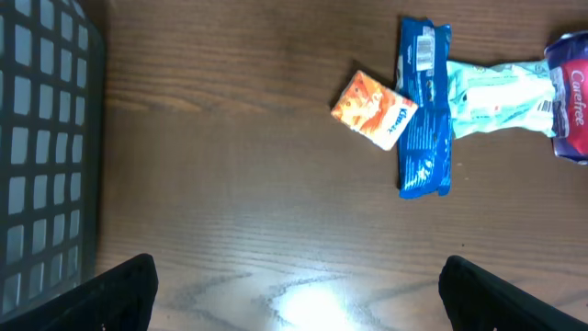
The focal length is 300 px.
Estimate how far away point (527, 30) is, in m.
0.329
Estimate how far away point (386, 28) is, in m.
0.328
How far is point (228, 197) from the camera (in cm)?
33.3
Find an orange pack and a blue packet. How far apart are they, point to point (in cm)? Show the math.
Orange pack: at (372, 109), depth ≈ 30.4 cm
Blue packet: at (425, 39), depth ≈ 29.8 cm
Offset across the image ≈ 8.7 cm
Depth offset = 30.4 - 29.8 = 0.6 cm
Distance = √(offset across the image² + depth offset²) = √(8.7² + 0.6²) = 8.7 cm
